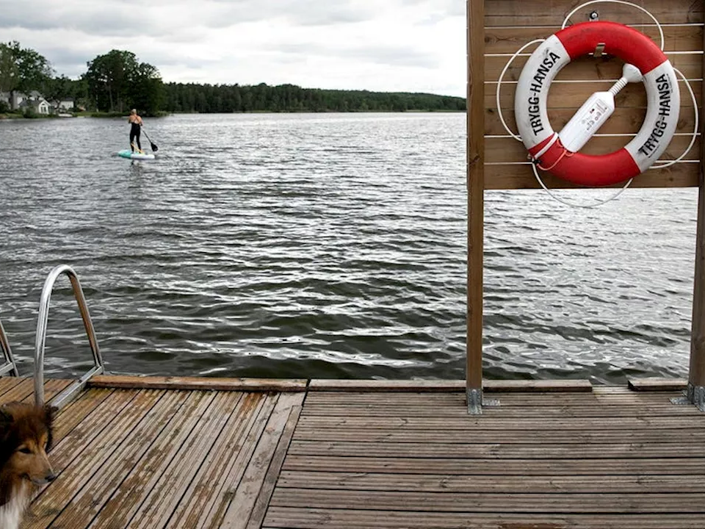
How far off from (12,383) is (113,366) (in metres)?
1.97

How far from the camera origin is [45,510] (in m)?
2.66

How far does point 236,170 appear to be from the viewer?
76.7ft

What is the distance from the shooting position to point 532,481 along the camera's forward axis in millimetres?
2776

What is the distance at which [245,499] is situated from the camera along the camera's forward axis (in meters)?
2.72

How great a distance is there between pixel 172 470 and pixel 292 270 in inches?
247

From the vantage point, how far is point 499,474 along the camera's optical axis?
284 cm

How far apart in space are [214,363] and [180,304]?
6.06 ft

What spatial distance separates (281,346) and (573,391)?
3.33 meters

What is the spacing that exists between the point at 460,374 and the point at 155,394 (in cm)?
281

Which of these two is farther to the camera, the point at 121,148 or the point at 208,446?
the point at 121,148

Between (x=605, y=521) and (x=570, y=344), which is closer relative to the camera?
(x=605, y=521)

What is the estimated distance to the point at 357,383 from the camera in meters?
3.76

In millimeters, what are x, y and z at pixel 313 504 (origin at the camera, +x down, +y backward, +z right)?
(857, -2656, -138)

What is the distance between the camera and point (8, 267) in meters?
9.50

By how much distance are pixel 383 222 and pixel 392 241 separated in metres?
1.76

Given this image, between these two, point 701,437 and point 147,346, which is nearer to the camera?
point 701,437

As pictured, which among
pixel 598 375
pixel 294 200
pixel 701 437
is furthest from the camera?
pixel 294 200

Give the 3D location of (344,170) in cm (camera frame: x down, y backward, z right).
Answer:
(-294, -2334, -27)

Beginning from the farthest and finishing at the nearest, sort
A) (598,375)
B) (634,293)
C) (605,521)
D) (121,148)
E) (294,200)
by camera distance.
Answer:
(121,148)
(294,200)
(634,293)
(598,375)
(605,521)

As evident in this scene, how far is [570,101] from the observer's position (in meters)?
3.41

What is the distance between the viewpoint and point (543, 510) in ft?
8.45

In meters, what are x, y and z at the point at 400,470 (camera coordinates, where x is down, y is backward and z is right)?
(0.80, -2.90, 0.19)
